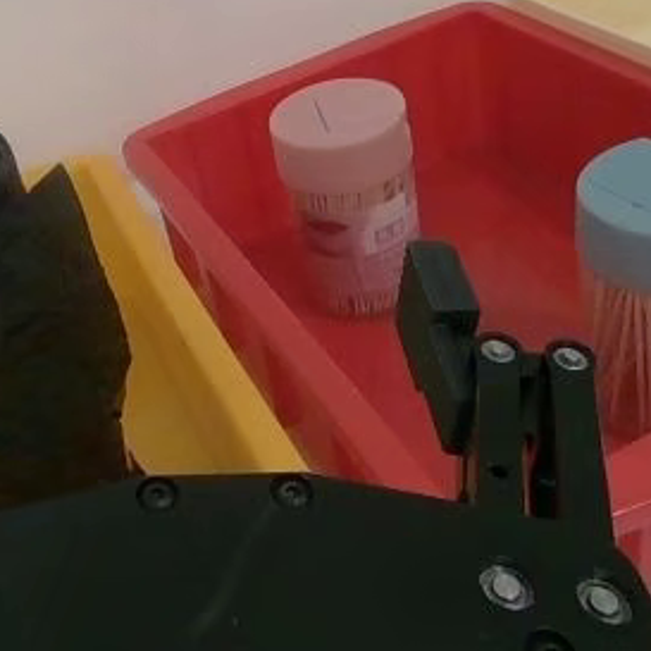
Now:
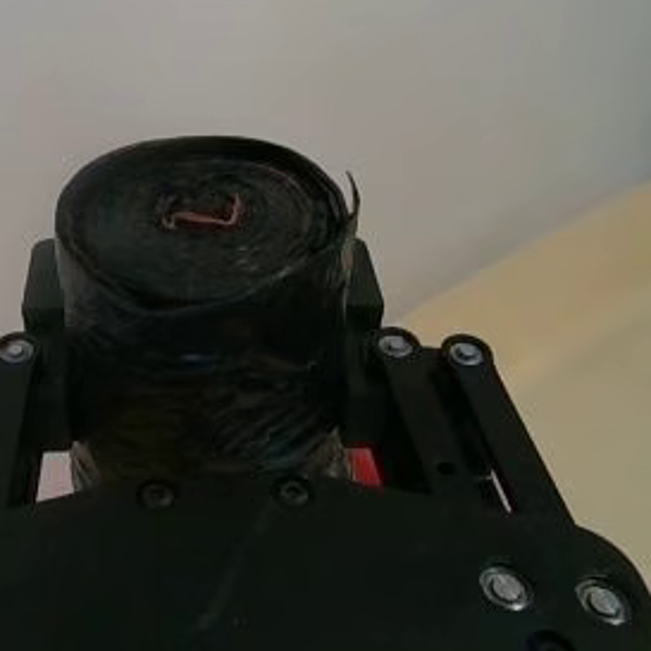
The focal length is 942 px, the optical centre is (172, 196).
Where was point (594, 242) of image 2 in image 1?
out of view
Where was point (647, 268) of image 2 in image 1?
out of view
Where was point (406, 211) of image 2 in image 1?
out of view
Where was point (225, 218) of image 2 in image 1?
moved
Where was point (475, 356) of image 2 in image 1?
on the gripper
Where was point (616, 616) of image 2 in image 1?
on the gripper
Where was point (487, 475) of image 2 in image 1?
on the gripper
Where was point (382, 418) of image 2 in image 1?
on the gripper
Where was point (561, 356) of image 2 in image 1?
out of view
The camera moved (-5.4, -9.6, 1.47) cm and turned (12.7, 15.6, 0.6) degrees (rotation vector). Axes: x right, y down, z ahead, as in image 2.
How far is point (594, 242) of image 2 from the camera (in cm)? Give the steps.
Match in image 1: out of view, so can't triangulate
Depth ≈ 60.9 cm
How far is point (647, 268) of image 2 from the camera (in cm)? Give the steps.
Match in image 1: out of view, so can't triangulate
Depth ≈ 64.6 cm
